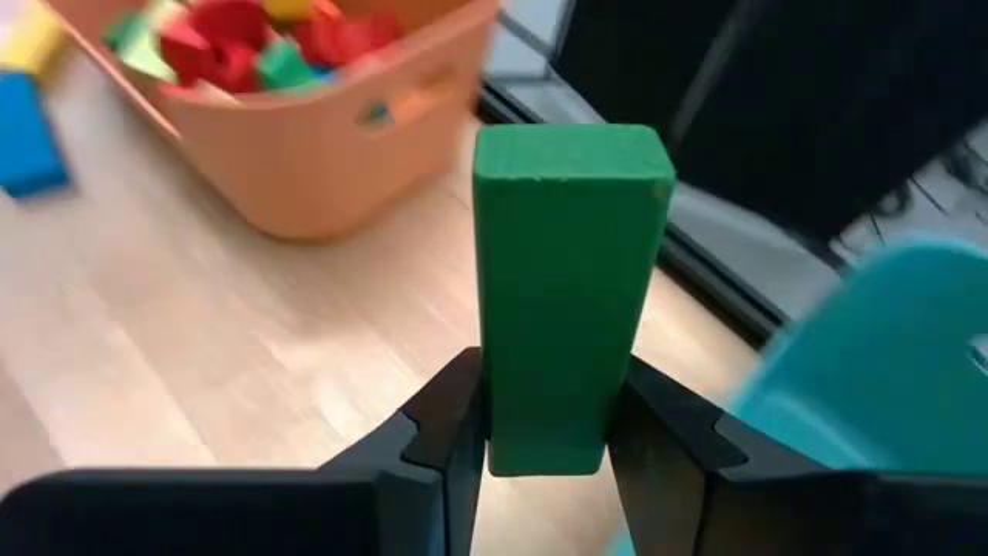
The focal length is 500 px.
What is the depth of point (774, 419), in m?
0.27
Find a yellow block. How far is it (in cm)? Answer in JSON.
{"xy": [28, 53], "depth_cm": 32.1}
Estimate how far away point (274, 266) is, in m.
0.28
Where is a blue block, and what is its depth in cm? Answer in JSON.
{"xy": [33, 167], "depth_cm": 27.9}
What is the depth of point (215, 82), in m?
0.29
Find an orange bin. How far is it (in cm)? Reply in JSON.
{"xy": [306, 164], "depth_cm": 21.5}
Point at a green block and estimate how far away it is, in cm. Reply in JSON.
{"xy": [575, 183], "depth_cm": 6.3}
